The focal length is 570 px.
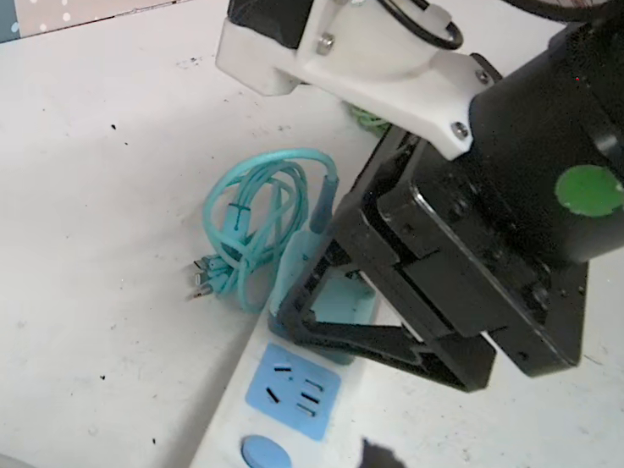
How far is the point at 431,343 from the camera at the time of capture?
205mm

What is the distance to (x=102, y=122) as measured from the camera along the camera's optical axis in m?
0.43

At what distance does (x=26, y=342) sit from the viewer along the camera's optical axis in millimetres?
282

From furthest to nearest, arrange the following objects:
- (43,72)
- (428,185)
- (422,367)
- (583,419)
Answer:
(43,72)
(583,419)
(422,367)
(428,185)

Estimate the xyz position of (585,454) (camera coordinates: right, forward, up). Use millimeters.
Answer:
(113, 324, -89)

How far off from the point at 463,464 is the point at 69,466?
17.5 cm

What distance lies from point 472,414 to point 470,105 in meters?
0.17

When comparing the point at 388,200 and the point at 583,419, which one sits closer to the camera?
the point at 388,200

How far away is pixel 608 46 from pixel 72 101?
1.261 ft

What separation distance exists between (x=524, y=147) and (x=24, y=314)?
247 mm

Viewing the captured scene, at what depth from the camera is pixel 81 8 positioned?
57.5 cm

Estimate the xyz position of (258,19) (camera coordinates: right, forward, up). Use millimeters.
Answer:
(-18, 199, 71)

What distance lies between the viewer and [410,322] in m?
0.20

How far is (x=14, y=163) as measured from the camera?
1.227 ft

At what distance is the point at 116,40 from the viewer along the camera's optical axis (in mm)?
529

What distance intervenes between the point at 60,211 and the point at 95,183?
36 millimetres

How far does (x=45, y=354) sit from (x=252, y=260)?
0.411 feet

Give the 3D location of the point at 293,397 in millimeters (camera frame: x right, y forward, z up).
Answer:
(-11, 268, -64)

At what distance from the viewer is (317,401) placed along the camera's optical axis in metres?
0.27

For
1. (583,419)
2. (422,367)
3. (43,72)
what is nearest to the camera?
(422,367)

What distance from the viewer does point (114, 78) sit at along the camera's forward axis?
0.48m

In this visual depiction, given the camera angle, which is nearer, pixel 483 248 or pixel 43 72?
pixel 483 248

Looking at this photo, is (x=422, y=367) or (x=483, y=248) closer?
(x=483, y=248)
